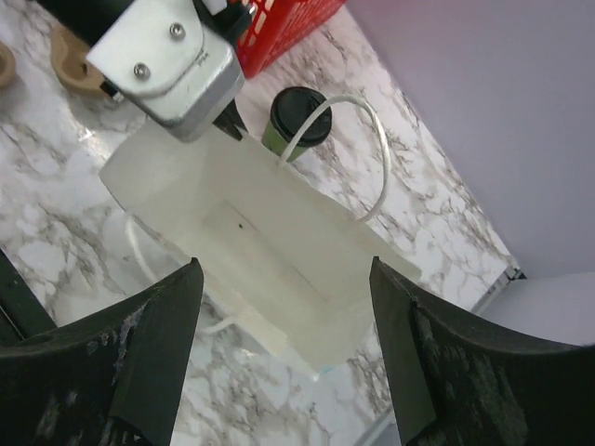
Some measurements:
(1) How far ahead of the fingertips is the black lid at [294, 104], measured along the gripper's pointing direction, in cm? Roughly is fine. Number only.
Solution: 37
